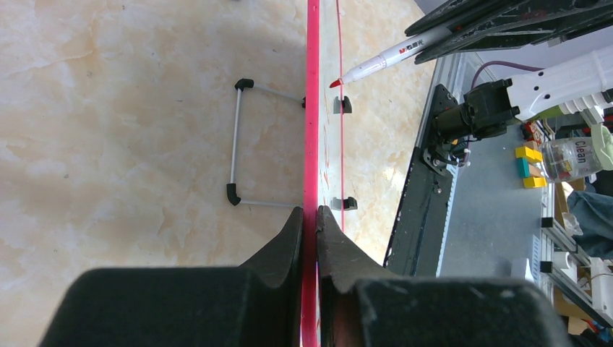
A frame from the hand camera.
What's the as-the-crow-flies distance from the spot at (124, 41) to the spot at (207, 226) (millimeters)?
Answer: roughly 213 mm
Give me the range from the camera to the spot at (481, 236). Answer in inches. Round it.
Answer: roughly 26 in
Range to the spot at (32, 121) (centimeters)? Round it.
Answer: roughly 27 cm
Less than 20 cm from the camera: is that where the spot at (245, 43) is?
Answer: no
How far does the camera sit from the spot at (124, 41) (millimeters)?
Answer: roughly 323 mm
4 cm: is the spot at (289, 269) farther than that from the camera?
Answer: yes
